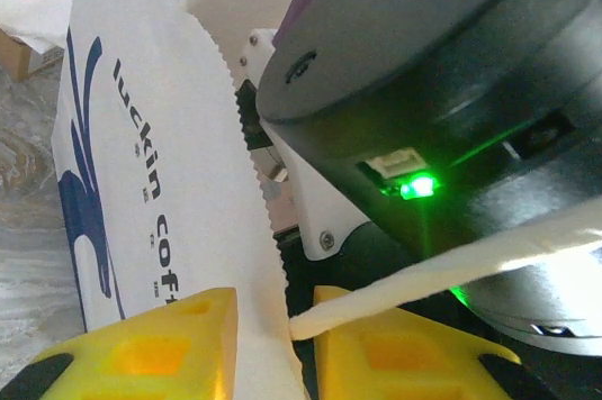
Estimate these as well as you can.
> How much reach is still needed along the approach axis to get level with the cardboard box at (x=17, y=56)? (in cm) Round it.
About 25cm, forward only.
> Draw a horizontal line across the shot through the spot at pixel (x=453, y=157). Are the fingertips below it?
Yes.
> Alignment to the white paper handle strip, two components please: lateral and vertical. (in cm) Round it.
Go 3cm right and 4cm up.
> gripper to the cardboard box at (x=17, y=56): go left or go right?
Should be left.
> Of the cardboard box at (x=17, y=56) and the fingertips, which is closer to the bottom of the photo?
The fingertips are nearer the bottom of the photo than the cardboard box at (x=17, y=56).
